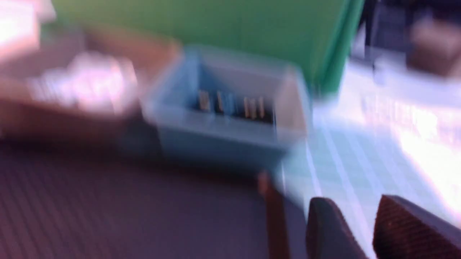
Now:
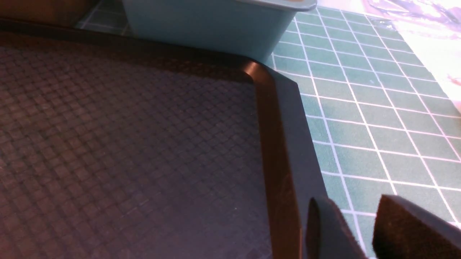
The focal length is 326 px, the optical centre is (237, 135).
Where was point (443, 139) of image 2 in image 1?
hidden
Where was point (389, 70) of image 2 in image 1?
[389, 174]
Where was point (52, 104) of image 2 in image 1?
[89, 215]
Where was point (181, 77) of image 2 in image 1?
[199, 185]
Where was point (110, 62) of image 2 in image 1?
[139, 171]
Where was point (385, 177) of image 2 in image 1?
out of view
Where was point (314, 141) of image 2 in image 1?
hidden
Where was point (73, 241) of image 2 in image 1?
out of view
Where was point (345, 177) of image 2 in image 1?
out of view
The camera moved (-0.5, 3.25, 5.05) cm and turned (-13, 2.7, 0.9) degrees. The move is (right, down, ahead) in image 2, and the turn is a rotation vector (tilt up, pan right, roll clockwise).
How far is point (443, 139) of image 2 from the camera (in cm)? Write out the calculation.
Match in image 1: hidden, so can't triangulate
Depth by eye ≈ 36.4 cm
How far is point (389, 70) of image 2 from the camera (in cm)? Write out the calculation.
Match in image 1: (389, 174)
Lens distortion: small
Without the rotation = (389, 174) rotated by (13, -2.7, -0.9) degrees = (371, 97)
Shift in y = 97 - 70 = 27 px
Pixels from centre = 97 - 135 = -38 px
Depth = (focal length · move down - pixels from centre · move ahead) / shift = (326 · 3.25 - (-38) · 5.05) / 27 = (1059.5 - (-191.9)) / 27 = 1251.4 / 27 = 46.3 cm
